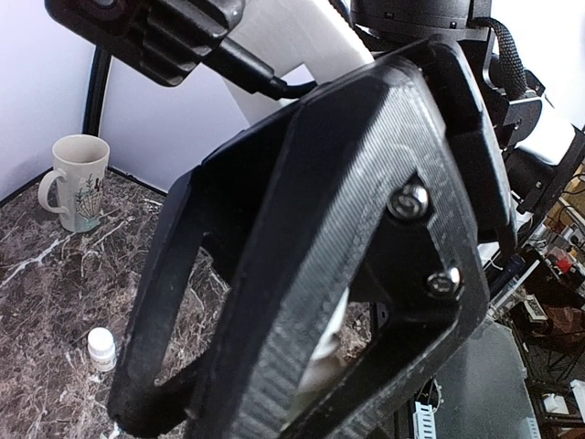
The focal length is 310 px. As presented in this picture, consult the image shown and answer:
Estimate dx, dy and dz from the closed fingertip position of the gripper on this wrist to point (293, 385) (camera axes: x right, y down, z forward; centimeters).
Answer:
(-0.1, -3.2, -5.4)

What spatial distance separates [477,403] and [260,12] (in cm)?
70.5

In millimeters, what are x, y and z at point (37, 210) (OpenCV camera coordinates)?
(-433, -18, 430)

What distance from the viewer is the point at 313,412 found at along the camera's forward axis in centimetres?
5.2

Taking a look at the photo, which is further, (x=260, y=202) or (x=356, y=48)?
(x=260, y=202)

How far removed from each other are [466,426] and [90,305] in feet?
2.15

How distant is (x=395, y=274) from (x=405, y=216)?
0.02 meters

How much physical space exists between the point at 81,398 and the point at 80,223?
0.914 ft

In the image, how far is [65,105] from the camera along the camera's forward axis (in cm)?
50.6

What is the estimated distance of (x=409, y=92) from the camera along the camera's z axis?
4.6cm

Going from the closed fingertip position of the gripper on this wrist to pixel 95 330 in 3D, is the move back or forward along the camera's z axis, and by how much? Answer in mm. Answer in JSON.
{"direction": "forward", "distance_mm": 195}

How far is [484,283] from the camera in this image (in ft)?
0.21

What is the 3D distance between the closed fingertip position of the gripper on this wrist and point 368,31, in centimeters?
14.5

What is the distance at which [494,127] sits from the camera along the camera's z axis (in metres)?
0.14

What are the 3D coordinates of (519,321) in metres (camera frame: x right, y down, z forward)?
(2.227, 0.950, 2.291)

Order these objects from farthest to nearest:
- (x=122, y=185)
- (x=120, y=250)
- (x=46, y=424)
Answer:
(x=122, y=185) → (x=120, y=250) → (x=46, y=424)

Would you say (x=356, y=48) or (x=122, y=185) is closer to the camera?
(x=356, y=48)

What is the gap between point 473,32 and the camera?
0.391 ft

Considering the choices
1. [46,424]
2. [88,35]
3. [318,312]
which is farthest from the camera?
[46,424]

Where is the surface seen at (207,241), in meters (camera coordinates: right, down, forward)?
(-0.024, 0.007, 0.096)

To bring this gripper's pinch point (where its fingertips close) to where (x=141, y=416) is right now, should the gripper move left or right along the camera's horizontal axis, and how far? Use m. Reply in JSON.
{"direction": "left", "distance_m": 0.039}

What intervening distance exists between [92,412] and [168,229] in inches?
12.96

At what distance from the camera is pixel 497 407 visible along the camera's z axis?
1.571 ft

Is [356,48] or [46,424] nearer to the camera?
[356,48]

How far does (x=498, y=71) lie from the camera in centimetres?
13.0

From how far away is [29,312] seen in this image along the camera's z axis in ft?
1.00

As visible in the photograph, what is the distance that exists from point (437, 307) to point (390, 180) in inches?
1.44
